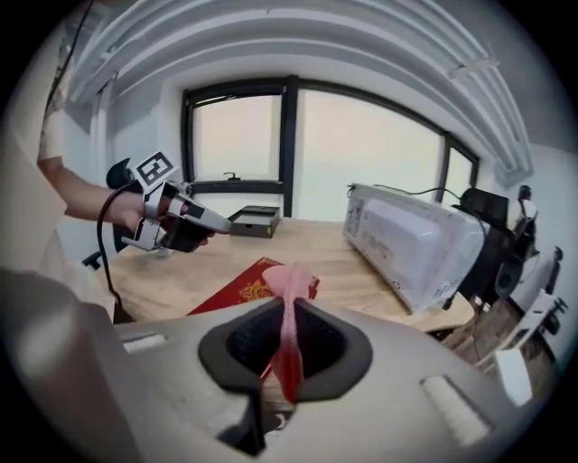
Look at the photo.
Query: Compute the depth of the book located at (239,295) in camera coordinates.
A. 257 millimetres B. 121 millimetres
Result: A
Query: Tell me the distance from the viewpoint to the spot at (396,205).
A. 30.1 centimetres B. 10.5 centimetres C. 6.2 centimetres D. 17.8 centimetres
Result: A
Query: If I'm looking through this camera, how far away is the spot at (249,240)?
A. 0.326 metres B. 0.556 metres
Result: B
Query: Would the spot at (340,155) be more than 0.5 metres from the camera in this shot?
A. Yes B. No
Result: A
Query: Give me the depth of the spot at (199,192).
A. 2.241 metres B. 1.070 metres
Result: B
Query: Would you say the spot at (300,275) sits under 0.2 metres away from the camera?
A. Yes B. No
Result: A
